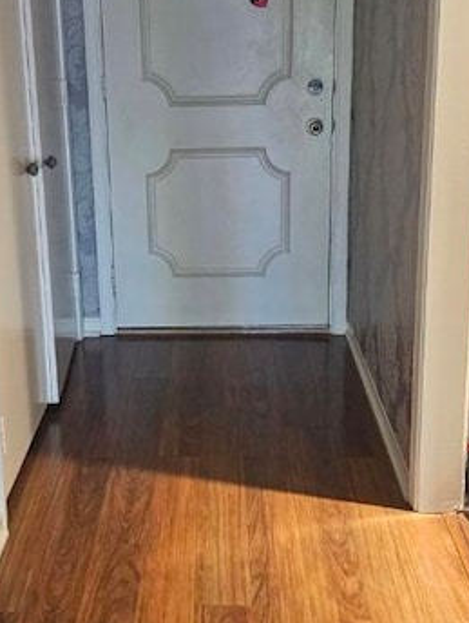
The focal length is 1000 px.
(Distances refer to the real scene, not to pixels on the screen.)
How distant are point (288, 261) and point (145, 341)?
2.18 ft

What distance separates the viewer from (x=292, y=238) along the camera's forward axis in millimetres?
4019

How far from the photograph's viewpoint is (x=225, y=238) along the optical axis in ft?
13.2

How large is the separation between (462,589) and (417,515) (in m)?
0.35

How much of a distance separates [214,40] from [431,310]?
1.75 meters

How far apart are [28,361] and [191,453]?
0.58 m

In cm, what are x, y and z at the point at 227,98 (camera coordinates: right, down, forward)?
(-3, -82, 385)

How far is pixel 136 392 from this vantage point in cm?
352

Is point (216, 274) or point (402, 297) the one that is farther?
point (216, 274)

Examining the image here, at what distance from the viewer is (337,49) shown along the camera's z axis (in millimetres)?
3798

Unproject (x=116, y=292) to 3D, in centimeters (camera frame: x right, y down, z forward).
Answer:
(-49, -8, 409)

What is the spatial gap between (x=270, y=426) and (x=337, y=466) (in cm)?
34

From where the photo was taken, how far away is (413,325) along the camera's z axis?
2.62 meters

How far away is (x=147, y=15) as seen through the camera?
3764 mm

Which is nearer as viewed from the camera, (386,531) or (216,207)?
(386,531)

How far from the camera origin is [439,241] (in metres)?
2.45

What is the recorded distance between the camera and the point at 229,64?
12.5 feet

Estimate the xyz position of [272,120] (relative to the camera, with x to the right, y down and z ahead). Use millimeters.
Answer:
(145, -741, 3873)

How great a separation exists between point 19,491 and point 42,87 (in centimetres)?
136

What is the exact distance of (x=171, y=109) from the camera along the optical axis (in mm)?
3861

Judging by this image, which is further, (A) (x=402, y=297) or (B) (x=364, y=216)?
(B) (x=364, y=216)
